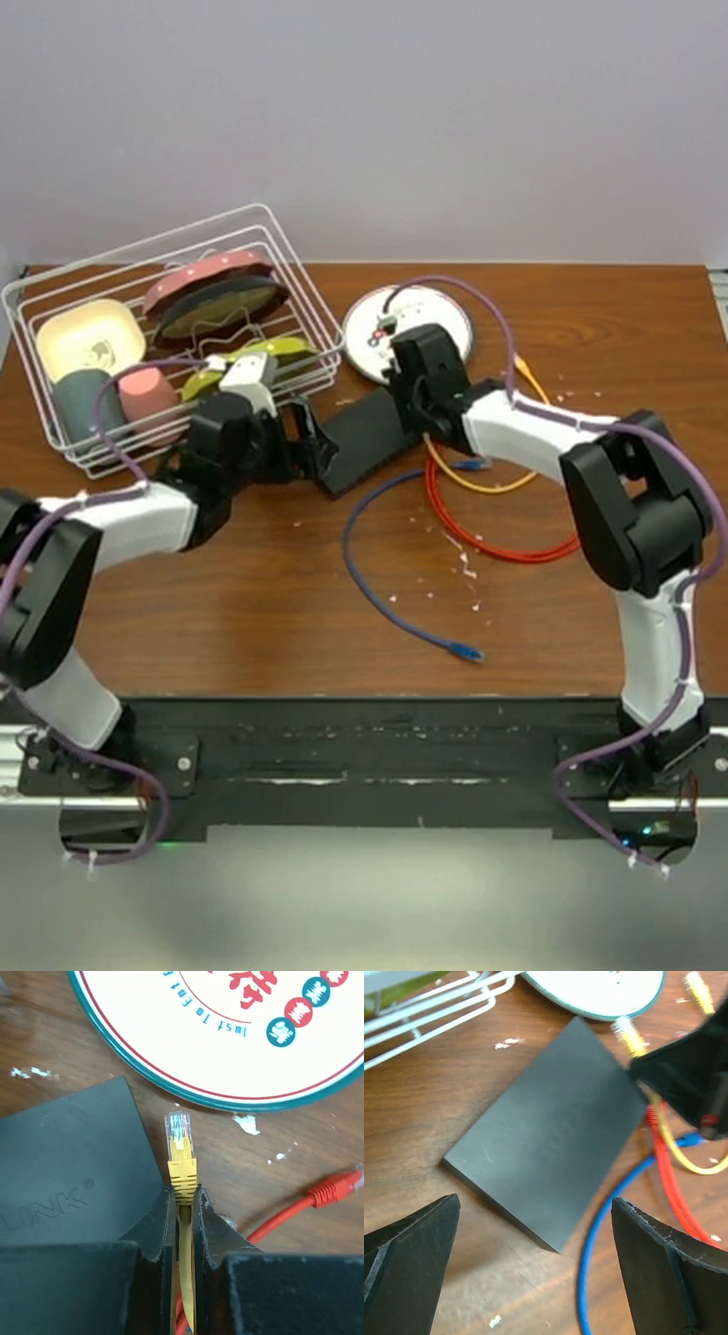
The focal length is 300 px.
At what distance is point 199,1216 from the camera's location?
10.1 cm

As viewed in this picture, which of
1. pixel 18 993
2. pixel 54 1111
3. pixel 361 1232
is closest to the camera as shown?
pixel 54 1111

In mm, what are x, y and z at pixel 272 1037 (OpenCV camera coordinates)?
(53, -68, 173)

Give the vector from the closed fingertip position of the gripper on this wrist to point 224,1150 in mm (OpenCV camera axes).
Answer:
(25, -22, 31)

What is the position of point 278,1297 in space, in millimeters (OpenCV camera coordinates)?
(10, 15, 30)

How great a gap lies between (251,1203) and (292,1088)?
0.071 meters

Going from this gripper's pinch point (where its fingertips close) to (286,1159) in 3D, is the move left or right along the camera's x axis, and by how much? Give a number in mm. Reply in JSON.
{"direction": "right", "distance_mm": 63}

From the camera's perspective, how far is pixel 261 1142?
18.2 centimetres

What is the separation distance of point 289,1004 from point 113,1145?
131mm

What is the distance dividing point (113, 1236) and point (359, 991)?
0.196 m

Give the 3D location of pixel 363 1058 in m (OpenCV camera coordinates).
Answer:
(0.101, -0.053, 0.163)

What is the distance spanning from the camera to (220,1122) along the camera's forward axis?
18.0cm

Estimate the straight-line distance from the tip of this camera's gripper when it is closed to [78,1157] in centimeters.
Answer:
5.6

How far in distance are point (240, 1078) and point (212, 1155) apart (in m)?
0.047

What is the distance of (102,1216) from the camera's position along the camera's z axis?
0.151 metres

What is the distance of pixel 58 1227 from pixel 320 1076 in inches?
6.37

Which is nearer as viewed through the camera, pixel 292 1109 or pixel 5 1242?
pixel 5 1242

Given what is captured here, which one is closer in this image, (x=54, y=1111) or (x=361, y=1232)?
(x=54, y=1111)

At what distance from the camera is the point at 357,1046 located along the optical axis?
0.167 metres

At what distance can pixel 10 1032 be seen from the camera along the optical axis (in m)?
0.169

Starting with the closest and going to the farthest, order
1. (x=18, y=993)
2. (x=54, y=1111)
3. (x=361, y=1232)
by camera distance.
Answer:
(x=54, y=1111) → (x=18, y=993) → (x=361, y=1232)

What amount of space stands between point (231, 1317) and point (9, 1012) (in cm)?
19.6

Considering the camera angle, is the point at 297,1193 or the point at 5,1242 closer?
the point at 5,1242

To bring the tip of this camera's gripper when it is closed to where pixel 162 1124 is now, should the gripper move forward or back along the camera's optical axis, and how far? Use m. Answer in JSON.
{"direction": "forward", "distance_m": 0.028}

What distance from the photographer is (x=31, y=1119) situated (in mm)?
147

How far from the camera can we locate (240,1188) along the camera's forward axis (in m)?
0.182

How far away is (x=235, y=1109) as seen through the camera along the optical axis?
158 millimetres
